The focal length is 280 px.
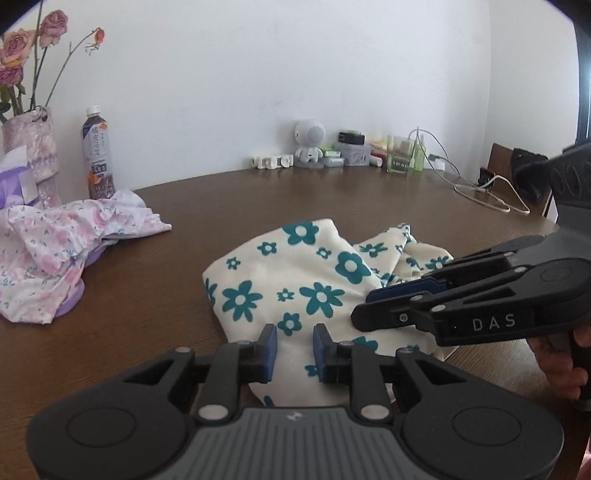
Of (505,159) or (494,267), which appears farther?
(505,159)

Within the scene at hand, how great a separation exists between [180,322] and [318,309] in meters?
0.120

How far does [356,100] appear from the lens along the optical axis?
2.460ft

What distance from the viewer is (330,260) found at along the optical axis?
21.7 cm

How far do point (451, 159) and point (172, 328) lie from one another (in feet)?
4.682

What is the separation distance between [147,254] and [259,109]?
516mm

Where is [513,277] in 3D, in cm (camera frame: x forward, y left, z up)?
(10.9, -11.2, -0.6)

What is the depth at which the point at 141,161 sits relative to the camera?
21.11 inches

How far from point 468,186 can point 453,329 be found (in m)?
0.843

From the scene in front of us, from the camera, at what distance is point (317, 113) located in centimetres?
71.3

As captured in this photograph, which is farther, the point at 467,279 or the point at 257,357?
the point at 467,279

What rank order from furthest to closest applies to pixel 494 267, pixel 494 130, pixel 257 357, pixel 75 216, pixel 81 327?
pixel 494 130
pixel 75 216
pixel 81 327
pixel 494 267
pixel 257 357

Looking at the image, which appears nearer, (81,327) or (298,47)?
(81,327)

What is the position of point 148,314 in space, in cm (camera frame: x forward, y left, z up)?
(22.0, 13.2, -4.3)

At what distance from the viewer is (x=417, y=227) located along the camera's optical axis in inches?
16.04

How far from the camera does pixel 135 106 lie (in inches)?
18.15

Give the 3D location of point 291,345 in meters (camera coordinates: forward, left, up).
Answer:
(0.160, 0.002, -0.047)

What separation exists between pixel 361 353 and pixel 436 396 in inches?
1.55

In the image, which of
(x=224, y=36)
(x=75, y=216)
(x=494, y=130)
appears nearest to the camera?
(x=75, y=216)

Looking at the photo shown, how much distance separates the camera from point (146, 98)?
466 mm

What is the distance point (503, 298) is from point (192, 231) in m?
0.361

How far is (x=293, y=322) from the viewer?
0.565 feet

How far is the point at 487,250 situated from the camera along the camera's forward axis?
0.571 feet
